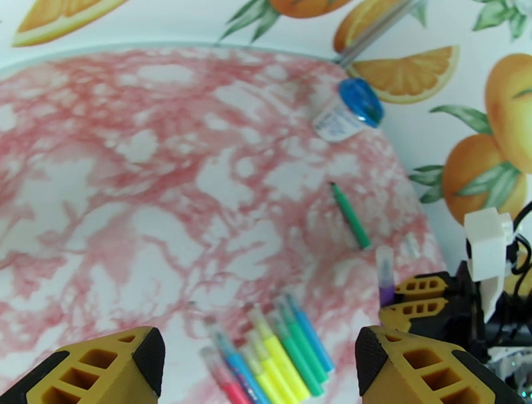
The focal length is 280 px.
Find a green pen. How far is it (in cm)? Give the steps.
Location: (348, 212)
Endpoints: (332, 182), (367, 247)
Size in the image = sqrt((367 - 332)^2 + (247 - 182)^2) = 74 px
Physical size: about 11.8 cm
Depth = focal length * physical size / size in the image = 280 * 11.8 / 74 = 44.6 cm
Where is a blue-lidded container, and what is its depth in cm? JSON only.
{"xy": [355, 109], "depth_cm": 39.5}
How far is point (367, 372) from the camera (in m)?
0.079
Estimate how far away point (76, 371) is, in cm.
5.4
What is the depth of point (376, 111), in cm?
41.1
